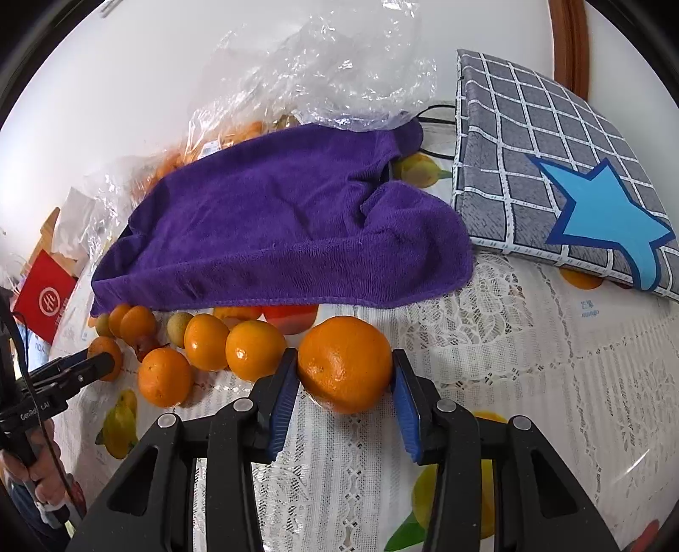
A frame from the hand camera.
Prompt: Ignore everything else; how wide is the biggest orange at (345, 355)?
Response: roughly 39 millimeters

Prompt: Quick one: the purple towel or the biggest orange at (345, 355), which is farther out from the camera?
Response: The purple towel is the farther one.

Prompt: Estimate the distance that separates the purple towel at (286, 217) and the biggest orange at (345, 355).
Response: Somewhere around 142 millimeters.

